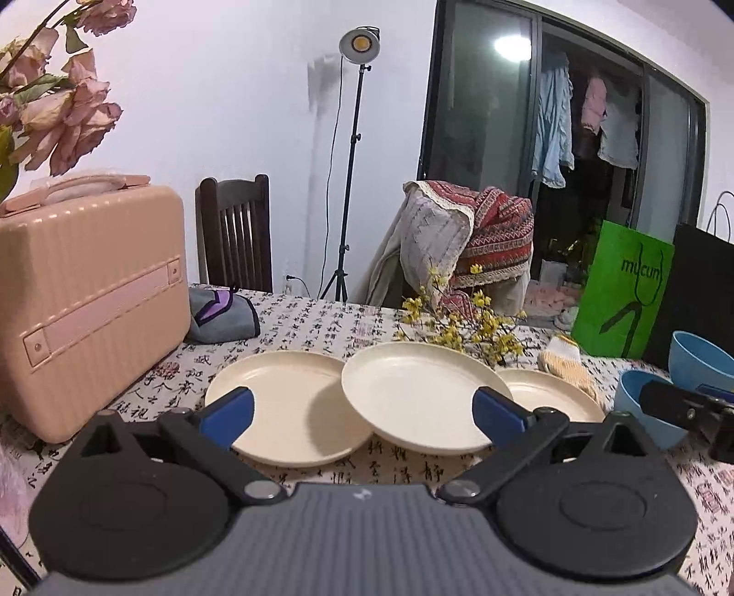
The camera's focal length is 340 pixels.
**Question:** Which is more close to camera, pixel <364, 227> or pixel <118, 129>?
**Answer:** pixel <118, 129>

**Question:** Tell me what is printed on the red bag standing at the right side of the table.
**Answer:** The bag is green, with dark lettering.

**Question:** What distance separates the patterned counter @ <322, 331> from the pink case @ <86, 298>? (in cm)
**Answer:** 38.4

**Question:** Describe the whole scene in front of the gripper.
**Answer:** A table covered with a floral-patterned cloth holds a pink case, cream-coloured plates, blue bowls, yellow flowers and a green bag. Behind it are a dark wooden chair, a lamp on a tall stand and a chair draped with patterned fabric. Clothes hang beyond a sliding glass door in the background.

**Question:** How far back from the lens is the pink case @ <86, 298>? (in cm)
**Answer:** 25.9

